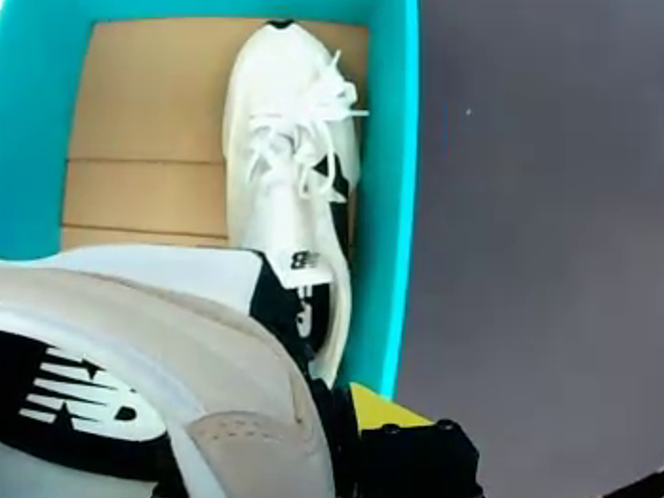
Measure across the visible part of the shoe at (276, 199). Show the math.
True span ≈ 8.5 cm
Endpoints: (226, 195), (346, 205)
Span in the image = sqrt((346 - 226)^2 + (205 - 195)^2) = 120 px
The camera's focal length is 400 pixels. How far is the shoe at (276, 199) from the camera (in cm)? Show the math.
Depth = focal length * true span / span in the image = 400 * 8.5 / 120 = 28.3 cm
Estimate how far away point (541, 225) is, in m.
0.38
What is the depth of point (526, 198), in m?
0.38
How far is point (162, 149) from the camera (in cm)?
33.9
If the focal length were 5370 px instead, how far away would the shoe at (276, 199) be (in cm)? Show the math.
Depth = focal length * true span / span in the image = 5370 * 8.5 / 120 = 380.4 cm
